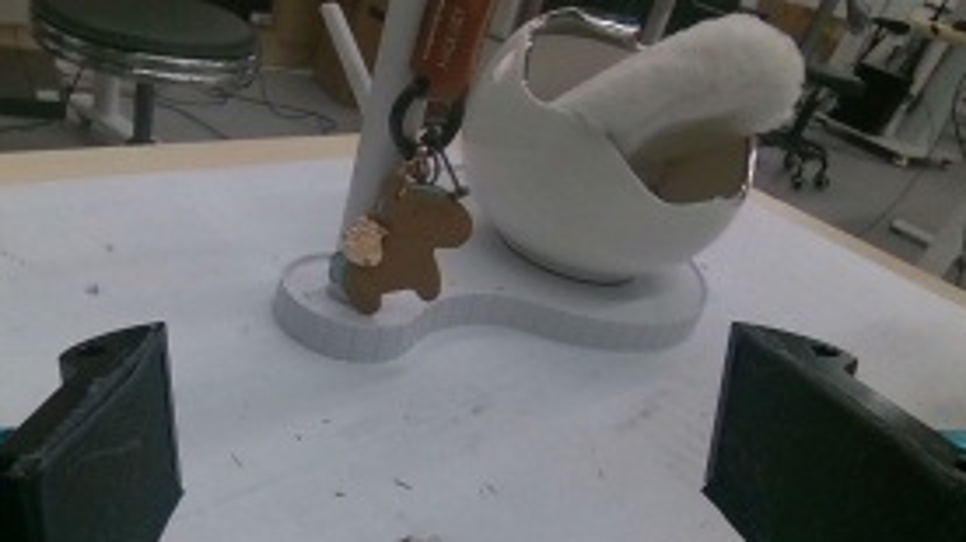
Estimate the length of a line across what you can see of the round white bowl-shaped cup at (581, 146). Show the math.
Real span ≈ 12.3 cm
Opposite edges: (491, 62), (695, 254)
Span in pixels = √((695 − 491)² + (254 − 62)²) = 280 px
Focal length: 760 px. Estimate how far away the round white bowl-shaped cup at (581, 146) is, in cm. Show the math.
Distance from the camera = focal length × real span ÷ span in pixels = 760 × 12.3 ÷ 280 = 33.4 cm
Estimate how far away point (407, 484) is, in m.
0.238
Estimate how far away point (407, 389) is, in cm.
28.0
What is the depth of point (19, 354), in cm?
24.6
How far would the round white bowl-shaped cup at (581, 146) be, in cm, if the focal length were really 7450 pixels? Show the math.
Distance from the camera = focal length × real span ÷ span in pixels = 7450 × 12.3 ÷ 280 = 327.3 cm
